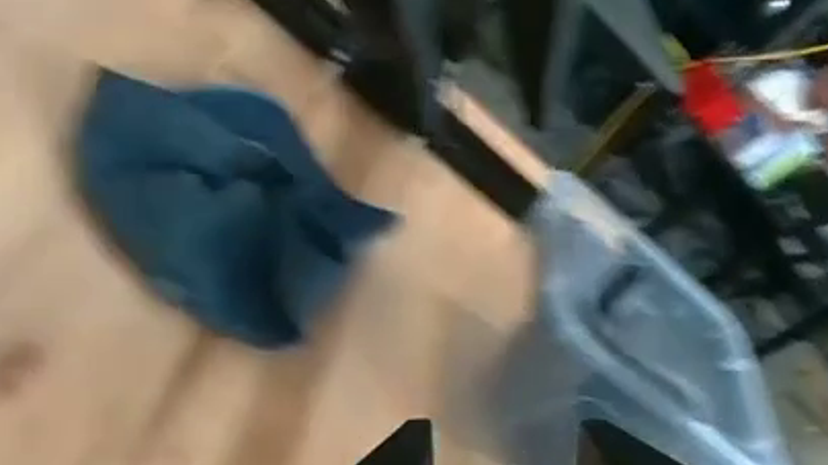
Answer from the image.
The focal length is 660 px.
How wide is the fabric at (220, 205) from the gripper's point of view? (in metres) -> About 0.190 m.
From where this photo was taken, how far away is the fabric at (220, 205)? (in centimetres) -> The camera is 41.2 cm from the fabric at (220, 205).
